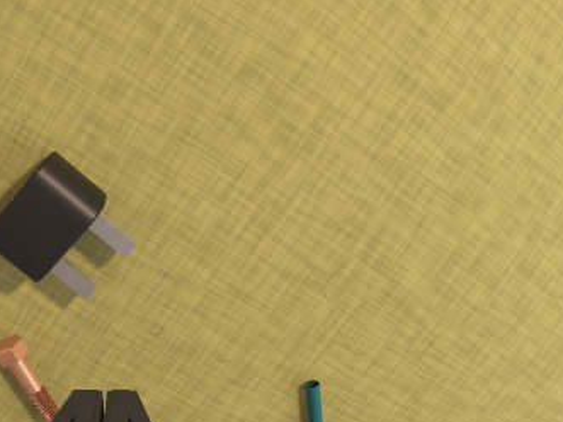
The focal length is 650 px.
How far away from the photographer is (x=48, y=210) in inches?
7.91

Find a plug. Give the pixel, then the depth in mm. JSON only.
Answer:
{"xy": [55, 225], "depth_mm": 203}

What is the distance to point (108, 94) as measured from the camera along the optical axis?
0.218 metres

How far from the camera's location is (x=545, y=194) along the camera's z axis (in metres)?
0.261

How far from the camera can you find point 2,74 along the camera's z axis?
0.209 m

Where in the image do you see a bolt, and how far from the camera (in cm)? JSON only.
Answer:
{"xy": [17, 359], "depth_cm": 22.9}

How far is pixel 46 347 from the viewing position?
0.795ft

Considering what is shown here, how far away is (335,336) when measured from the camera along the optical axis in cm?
26.2

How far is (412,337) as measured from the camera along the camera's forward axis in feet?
0.883
